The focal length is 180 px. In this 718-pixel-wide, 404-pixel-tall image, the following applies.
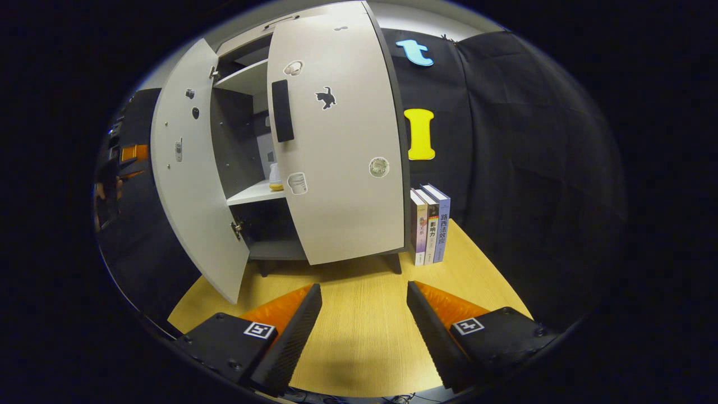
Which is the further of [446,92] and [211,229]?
[446,92]

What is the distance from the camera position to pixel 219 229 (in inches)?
13.84

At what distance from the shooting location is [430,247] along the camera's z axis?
51.9cm

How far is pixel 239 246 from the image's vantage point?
43.2 cm

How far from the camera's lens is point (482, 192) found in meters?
0.851

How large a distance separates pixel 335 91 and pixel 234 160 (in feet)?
1.380

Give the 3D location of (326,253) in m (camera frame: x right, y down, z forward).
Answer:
(-0.080, 0.131, 0.422)

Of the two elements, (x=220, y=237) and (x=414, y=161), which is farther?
(x=414, y=161)

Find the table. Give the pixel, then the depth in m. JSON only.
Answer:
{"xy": [364, 331], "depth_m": 0.331}

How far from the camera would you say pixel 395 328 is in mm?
329

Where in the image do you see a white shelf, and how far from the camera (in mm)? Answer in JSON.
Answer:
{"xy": [255, 193], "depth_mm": 431}

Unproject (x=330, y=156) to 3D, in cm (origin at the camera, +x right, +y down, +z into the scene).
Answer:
(-5.6, -10.9, 33.2)

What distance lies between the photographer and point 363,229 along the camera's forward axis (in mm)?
415

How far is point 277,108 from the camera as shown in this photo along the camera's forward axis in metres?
0.234

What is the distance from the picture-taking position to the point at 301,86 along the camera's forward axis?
252 millimetres

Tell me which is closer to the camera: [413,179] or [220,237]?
[220,237]

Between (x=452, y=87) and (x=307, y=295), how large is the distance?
3.773 feet

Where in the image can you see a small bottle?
(276,178)

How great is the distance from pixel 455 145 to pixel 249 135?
0.984 meters

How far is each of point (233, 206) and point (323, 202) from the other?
315 mm
